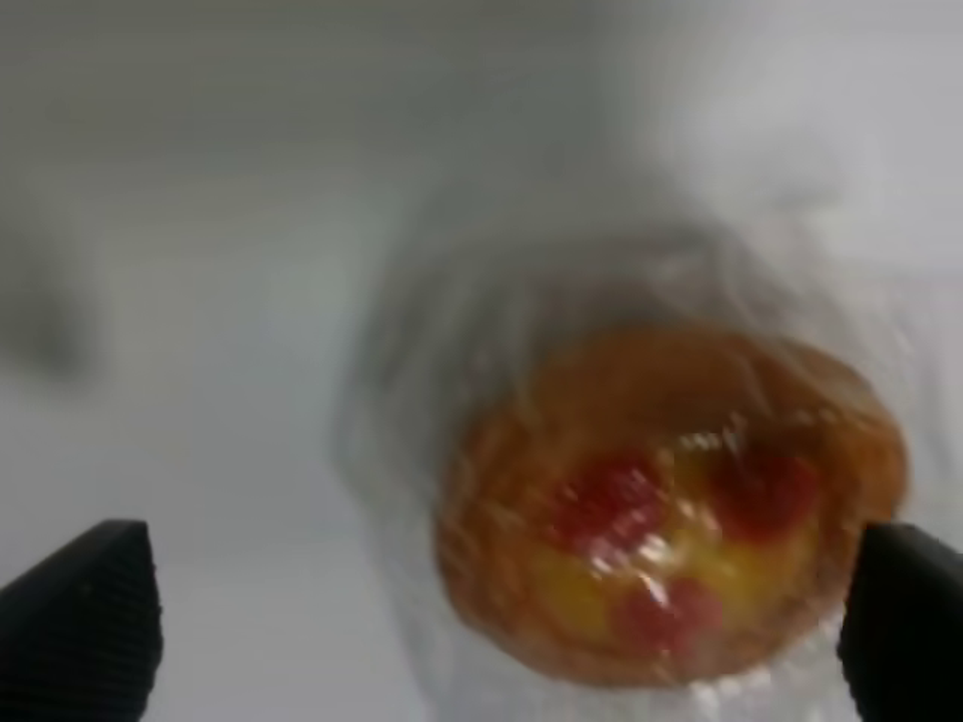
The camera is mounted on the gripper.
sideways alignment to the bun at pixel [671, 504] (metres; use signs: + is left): -0.023
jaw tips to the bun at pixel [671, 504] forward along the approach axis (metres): 0.014
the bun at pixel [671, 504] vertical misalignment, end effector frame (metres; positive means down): -0.006
